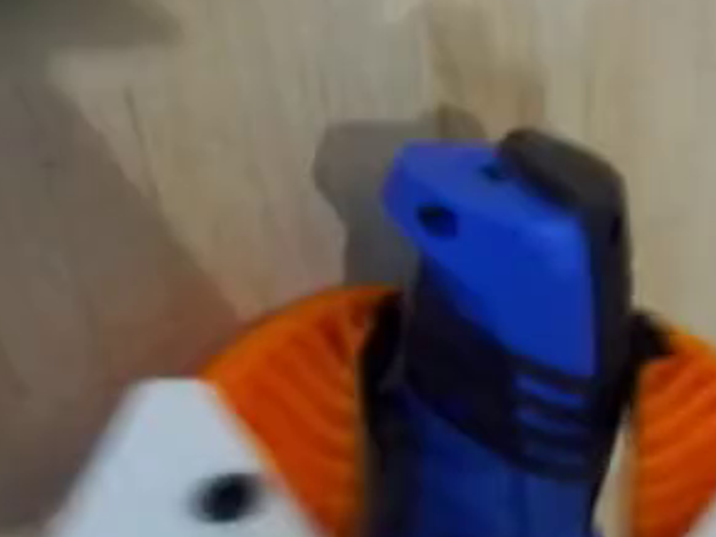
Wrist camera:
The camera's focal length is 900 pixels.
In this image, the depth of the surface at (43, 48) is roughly 14 cm.
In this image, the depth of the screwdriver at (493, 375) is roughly 17 cm.
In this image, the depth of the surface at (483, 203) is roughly 16 cm.
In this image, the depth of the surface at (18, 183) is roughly 15 cm.
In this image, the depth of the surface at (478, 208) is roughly 16 cm.
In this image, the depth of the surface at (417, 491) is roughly 19 cm.
